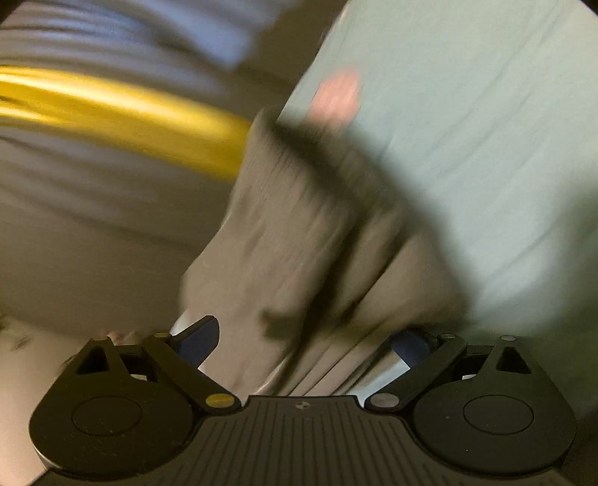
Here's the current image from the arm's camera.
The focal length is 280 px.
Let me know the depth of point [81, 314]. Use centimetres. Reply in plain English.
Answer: Relative to the camera, point [81, 314] sits at a depth of 139.5 cm.
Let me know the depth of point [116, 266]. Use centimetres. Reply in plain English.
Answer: Relative to the camera, point [116, 266] sits at a depth of 126.9 cm.
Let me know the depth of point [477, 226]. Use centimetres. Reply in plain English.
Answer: Relative to the camera, point [477, 226] sits at a depth of 13.7 cm.
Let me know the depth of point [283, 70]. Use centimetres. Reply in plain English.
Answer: Relative to the camera, point [283, 70] sits at a depth of 97.6 cm.
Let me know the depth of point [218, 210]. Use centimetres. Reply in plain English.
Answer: Relative to the camera, point [218, 210] sits at a depth of 127.2 cm.
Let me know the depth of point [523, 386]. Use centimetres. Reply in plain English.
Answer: Relative to the camera, point [523, 386] sits at a depth of 4.9 cm.
